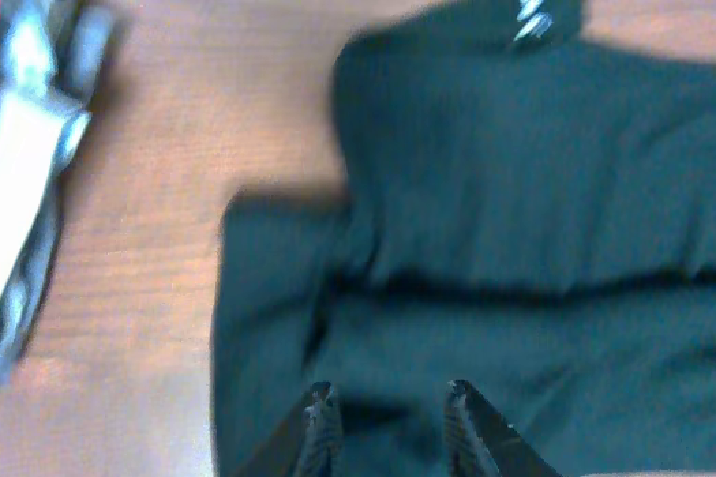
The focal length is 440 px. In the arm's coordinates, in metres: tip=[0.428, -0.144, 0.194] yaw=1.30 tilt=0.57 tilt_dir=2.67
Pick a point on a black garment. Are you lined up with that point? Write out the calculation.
Black garment: pixel (569, 254)
Going straight down, the gripper lands at: (350, 327)
Offset right in the image ≈ 0.154 m
Offset up in the image ≈ 0.051 m
Image right, in the arm's axes = (cos(yaw), sin(yaw)) = (cos(1.30), sin(1.30)) = (0.267, 0.964)
Image up, in the arm's axes = (-sin(yaw), cos(yaw)) = (-0.964, 0.267)
Move = offset right · image right + offset up · image up = 0.154 · (0.267, 0.964) + 0.051 · (-0.964, 0.267) = (-0.008, 0.162) m
Target = tip + move = (0.428, -0.144) + (-0.008, 0.162) = (0.420, 0.018) m
Distance to move = √((-0.008)² + 0.162²) = 0.162 m
Lined up (within 0.02 m)? 0.162 ≥ 0.02, so no
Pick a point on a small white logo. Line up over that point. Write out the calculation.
Small white logo: pixel (535, 27)
Going straight down, the gripper lands at: (350, 327)
Offset right in the image ≈ 0.129 m
Offset up in the image ≈ 0.215 m
Image right, in the arm's axes = (cos(yaw), sin(yaw)) = (cos(1.30), sin(1.30)) = (0.267, 0.964)
Image up, in the arm's axes = (-sin(yaw), cos(yaw)) = (-0.964, 0.267)
Move = offset right · image right + offset up · image up = 0.129 · (0.267, 0.964) + 0.215 · (-0.964, 0.267) = (-0.173, 0.182) m
Target = tip + move = (0.428, -0.144) + (-0.173, 0.182) = (0.255, 0.038) m
Distance to move = √((-0.173)² + 0.182²) = 0.251 m
Lined up before the move (within 0.02 m)? 0.251 ≥ 0.02, so no
